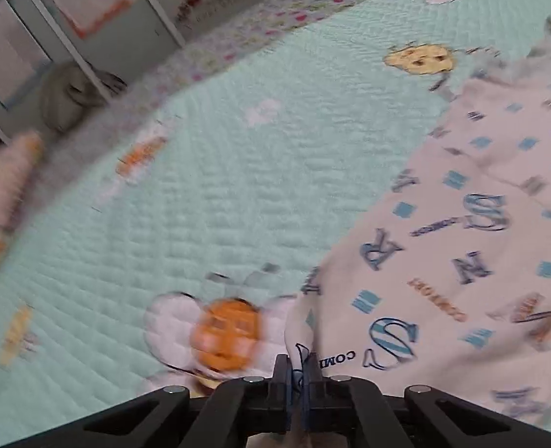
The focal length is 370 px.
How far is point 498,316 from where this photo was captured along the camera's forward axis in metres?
0.133

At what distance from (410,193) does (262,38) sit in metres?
0.659

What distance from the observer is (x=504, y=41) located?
0.303 metres

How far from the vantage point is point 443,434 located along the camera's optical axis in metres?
0.060

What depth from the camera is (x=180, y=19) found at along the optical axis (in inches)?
74.42

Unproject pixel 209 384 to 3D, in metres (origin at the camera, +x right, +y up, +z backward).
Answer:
(-0.038, -0.089, -0.191)

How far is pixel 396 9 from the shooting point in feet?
1.663

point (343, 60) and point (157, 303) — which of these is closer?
point (157, 303)

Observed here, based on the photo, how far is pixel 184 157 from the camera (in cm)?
42.7

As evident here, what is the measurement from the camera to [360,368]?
0.496ft

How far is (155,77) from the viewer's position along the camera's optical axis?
106.6cm

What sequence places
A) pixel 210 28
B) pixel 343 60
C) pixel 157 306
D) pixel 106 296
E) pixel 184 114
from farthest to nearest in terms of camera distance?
pixel 210 28 > pixel 184 114 > pixel 343 60 > pixel 106 296 > pixel 157 306

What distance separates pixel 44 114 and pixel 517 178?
2.435 meters

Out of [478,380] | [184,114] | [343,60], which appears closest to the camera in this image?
[478,380]

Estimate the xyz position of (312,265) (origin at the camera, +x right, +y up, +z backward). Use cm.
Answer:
(2.2, -2.4, -21.4)

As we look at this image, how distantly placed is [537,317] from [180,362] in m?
0.201

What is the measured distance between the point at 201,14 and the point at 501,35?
202.7 cm

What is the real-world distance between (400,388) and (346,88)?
31.0 cm

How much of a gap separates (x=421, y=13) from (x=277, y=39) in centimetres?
29.2

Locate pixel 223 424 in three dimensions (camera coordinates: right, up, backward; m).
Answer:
(-0.012, -0.044, -0.072)

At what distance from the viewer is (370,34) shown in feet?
1.504

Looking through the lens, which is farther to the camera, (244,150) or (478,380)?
(244,150)

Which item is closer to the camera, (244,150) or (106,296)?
(106,296)
